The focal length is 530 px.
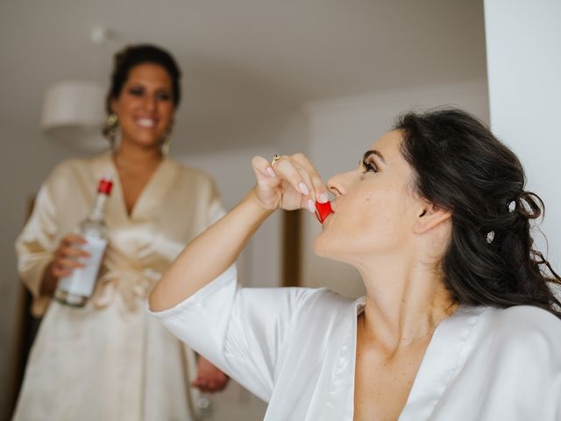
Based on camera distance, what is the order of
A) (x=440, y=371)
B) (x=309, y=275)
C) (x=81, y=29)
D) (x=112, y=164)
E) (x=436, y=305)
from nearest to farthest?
(x=440, y=371) → (x=436, y=305) → (x=112, y=164) → (x=81, y=29) → (x=309, y=275)

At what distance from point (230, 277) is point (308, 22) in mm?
1726

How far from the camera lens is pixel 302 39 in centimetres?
264

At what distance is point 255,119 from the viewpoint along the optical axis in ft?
12.2

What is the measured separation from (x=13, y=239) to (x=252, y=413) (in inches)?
115

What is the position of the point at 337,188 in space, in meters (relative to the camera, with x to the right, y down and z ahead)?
(0.10, -0.04, 0.96)

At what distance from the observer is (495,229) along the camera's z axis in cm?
91

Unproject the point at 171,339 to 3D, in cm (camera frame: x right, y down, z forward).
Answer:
(-31, 36, 148)

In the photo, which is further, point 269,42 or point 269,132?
point 269,132

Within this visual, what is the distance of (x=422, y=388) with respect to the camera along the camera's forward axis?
2.53 ft

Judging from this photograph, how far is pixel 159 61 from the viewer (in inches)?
68.2

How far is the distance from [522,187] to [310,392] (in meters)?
0.50

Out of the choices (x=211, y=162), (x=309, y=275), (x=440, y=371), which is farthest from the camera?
(x=211, y=162)

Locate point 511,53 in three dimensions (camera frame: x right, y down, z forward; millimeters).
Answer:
(420, -286, 962)

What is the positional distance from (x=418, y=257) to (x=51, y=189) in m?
1.12

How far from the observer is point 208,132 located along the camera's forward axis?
399cm

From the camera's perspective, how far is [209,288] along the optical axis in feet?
3.51

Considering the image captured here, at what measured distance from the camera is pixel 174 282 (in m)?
1.07

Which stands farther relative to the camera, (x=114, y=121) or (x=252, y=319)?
(x=114, y=121)

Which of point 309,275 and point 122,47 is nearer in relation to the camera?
point 122,47

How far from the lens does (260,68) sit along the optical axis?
2.96 meters

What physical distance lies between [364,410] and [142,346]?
783 mm

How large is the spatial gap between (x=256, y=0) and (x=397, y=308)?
69.3 inches
